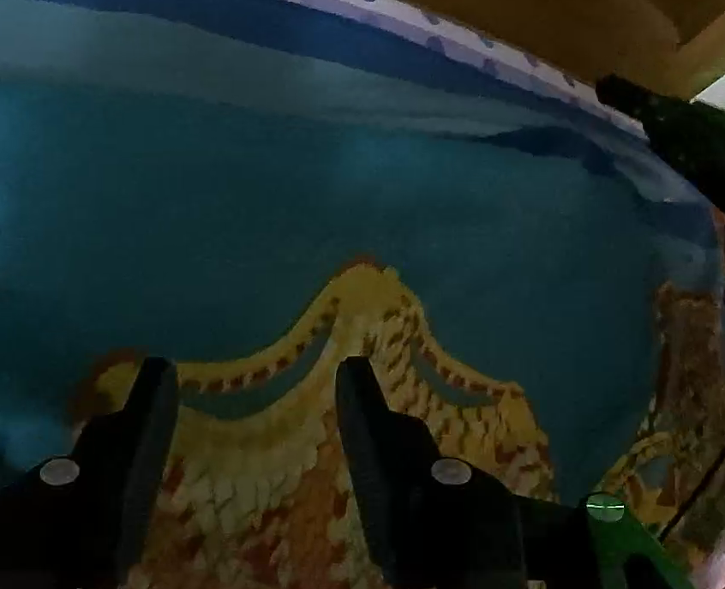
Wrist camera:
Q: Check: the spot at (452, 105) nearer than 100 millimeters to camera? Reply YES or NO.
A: NO.
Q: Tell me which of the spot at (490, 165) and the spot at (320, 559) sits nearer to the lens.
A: The spot at (320, 559).
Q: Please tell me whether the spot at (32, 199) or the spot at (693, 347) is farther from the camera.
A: The spot at (693, 347).
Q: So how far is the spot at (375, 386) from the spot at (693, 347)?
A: 327 millimeters.
